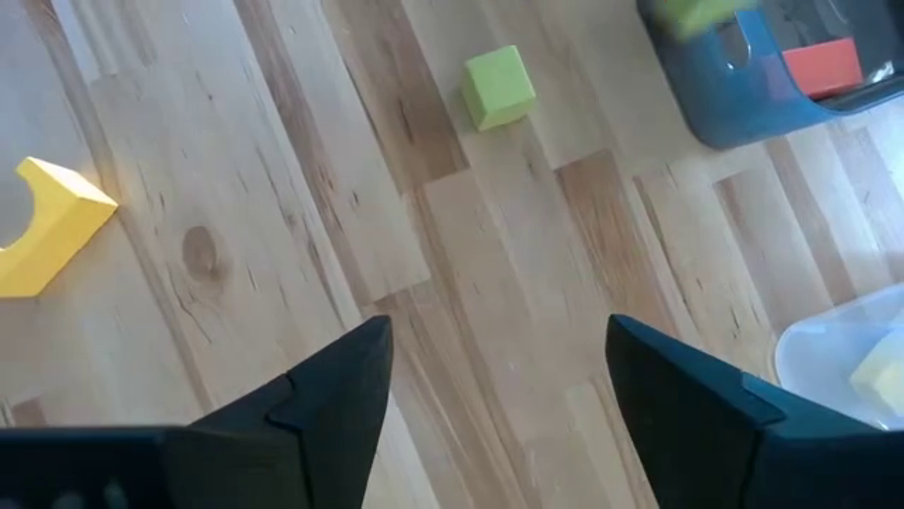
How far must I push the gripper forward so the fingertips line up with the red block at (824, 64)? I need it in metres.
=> 0.207 m
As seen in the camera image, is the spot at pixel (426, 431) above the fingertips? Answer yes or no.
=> no
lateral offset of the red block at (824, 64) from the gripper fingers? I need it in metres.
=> 0.212 m right
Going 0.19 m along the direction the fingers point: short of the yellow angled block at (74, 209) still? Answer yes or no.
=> no
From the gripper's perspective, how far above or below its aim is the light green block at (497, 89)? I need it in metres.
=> 0.053 m up
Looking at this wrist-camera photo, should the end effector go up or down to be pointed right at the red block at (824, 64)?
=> up
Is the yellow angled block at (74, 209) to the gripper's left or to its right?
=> left
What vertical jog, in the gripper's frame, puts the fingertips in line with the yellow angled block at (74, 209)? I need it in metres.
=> 0.001 m up
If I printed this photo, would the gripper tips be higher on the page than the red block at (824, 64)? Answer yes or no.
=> no
